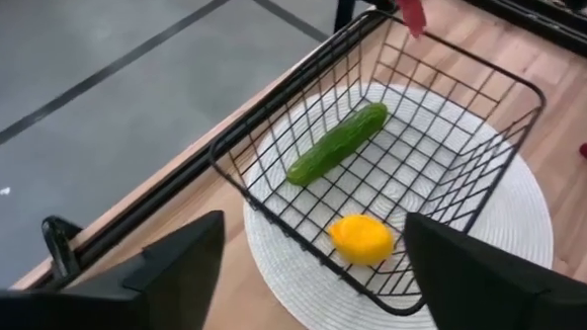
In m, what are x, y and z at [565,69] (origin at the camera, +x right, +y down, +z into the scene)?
(0.433, -0.152, 0.521)

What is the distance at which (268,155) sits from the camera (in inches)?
17.57

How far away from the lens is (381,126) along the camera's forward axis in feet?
1.443

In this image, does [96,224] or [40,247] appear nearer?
[96,224]

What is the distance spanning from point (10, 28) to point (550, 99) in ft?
8.286

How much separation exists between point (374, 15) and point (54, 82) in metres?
1.776

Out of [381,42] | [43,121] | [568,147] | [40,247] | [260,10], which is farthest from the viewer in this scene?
[260,10]

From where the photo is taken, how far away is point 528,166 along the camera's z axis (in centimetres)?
43.6

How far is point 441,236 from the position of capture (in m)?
0.086

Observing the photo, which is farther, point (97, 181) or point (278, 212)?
point (97, 181)

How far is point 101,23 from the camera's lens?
74.17 inches

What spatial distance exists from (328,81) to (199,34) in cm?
156.7

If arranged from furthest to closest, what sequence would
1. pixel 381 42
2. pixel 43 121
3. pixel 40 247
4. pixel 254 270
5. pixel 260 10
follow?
pixel 260 10
pixel 43 121
pixel 40 247
pixel 381 42
pixel 254 270

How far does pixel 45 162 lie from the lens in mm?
1451

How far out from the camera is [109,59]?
5.736 feet

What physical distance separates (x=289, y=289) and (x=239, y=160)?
0.179 meters

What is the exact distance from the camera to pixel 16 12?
1.929 metres

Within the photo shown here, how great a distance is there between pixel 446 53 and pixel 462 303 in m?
0.552

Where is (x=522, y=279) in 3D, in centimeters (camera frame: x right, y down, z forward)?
(4.5, 2.3, 6.4)

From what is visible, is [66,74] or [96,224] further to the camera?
[66,74]

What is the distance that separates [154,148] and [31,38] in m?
1.111

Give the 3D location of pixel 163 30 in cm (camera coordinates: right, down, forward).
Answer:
(-73.6, -75.8, 185.1)

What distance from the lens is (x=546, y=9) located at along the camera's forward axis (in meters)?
0.568
